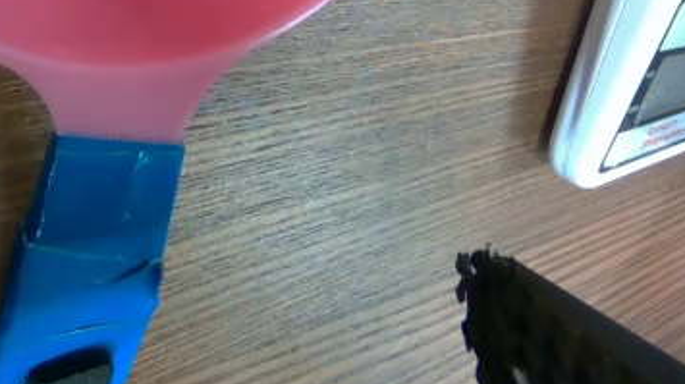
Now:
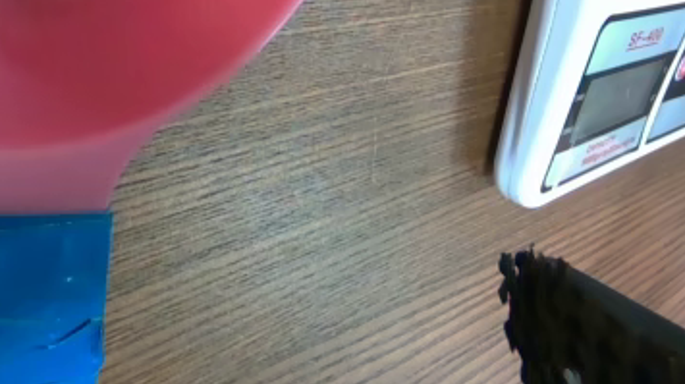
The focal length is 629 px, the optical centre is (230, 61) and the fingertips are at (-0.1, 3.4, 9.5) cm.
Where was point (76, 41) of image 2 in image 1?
out of view
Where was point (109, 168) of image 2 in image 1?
[184, 98]
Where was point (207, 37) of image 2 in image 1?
out of view
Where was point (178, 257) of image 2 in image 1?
[230, 210]
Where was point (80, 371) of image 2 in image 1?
[133, 313]
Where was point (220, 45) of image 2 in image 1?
out of view
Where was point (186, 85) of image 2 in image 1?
[269, 13]
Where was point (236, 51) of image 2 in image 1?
out of view
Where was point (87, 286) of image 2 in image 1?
[150, 224]
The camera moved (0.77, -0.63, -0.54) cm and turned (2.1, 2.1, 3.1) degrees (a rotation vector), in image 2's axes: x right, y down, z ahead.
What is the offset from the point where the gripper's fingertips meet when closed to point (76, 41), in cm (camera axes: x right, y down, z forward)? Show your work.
Match in image 1: out of view, so can't triangulate
Depth ≈ 8.6 cm
Right of the camera = (x - centre x) · depth / focal length = (76 - 230) · 8.6 / 629 = -2.1 cm
Down from the camera = (y - centre y) · depth / focal length = (41 - 61) · 8.6 / 629 = -0.3 cm
Offset = (right, down, depth) - fingertips = (-2.1, -0.3, 8.6) - (-0.1, 3.4, 9.5) = (-2.0, -3.7, -0.9) cm
Is that point where the fingertips would close? no
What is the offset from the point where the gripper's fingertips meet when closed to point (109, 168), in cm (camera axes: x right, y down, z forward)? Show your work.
Match in image 1: (184, 98)
Lens distortion: small
Without the rotation = (184, 98) rotated by (-2.1, -2.1, -3.1) degrees = (163, 124)
Shift in x = 163 - 109 = 54 px
Pixels from centre = 163 - 230 = -67 px
Depth = (focal length · move right - pixels from centre · move ahead) / shift = (629 · 0.77 - (-67) · (-0.54)) / 54 = (484.33 - 36.18) / 54 = 448.15 / 54 = 8.3 cm
Right of the camera = (x - centre x) · depth / focal length = (109 - 230) · 8.3 / 629 = -1.6 cm
Down from the camera = (y - centre y) · depth / focal length = (168 - 61) · 8.3 / 629 = 1.4 cm
Offset = (right, down, depth) - fingertips = (-1.6, 1.4, 8.3) - (-0.1, 3.4, 9.5) = (-1.5, -2.0, -1.2) cm
Is that point where the fingertips would close? no
